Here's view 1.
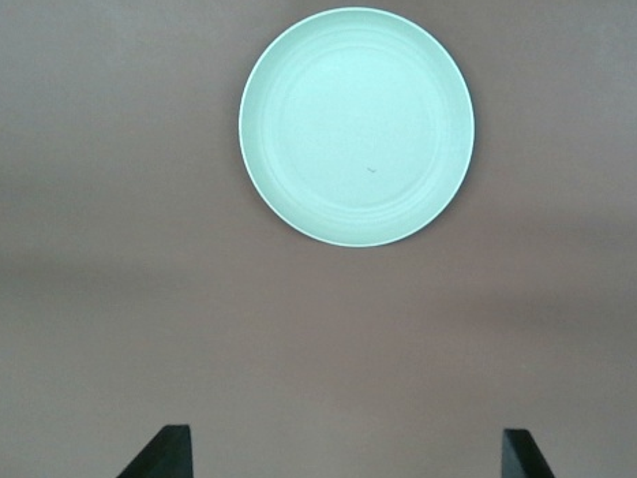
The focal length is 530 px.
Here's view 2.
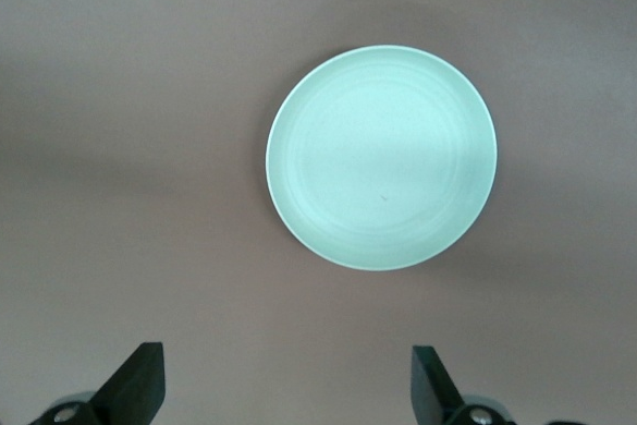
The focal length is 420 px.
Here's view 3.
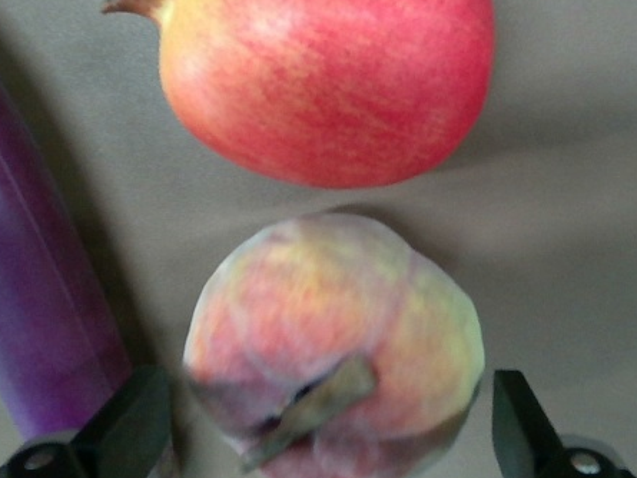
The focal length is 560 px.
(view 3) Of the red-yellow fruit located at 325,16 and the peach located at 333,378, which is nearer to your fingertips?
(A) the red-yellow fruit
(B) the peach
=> B
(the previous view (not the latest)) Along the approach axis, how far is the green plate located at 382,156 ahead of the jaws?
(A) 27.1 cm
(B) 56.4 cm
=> A
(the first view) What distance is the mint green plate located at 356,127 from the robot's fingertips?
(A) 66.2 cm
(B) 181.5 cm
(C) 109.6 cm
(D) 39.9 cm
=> D
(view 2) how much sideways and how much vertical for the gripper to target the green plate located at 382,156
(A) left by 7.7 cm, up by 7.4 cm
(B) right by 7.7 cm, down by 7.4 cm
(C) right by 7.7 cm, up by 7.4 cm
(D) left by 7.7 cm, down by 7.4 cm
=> C
